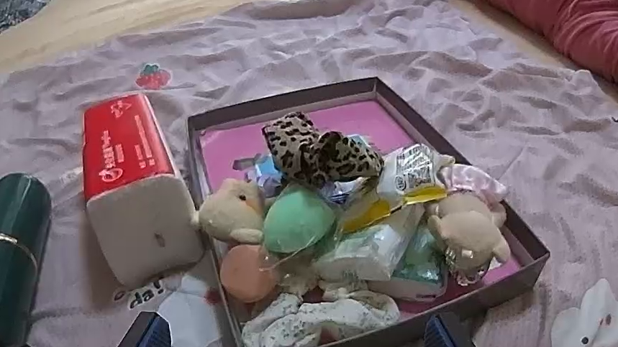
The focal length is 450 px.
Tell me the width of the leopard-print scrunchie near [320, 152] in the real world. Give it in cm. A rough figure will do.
4 centimeters
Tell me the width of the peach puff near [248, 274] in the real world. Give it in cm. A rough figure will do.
4 centimeters
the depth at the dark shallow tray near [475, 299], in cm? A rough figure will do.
27 centimeters
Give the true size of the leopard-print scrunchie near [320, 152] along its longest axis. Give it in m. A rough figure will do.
0.08 meters
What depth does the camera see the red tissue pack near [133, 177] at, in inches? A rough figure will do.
12 inches
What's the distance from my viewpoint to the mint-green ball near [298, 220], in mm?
287 millimeters
